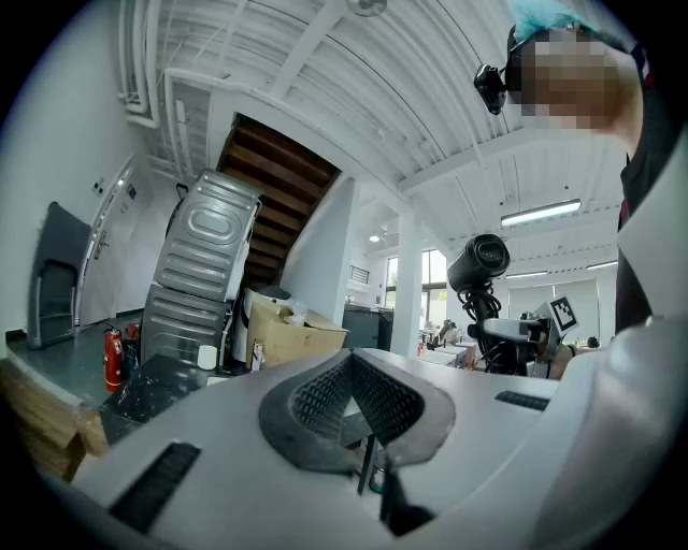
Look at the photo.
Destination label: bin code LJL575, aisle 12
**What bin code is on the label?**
The bin code is LJL575.

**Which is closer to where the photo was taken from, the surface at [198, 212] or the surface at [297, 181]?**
The surface at [198, 212] is closer to the camera.

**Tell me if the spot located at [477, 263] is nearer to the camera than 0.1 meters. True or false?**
false

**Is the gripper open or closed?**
Closed, with the tips touching

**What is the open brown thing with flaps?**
A cardboard box

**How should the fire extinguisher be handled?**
Keep it upright, carry by the handle

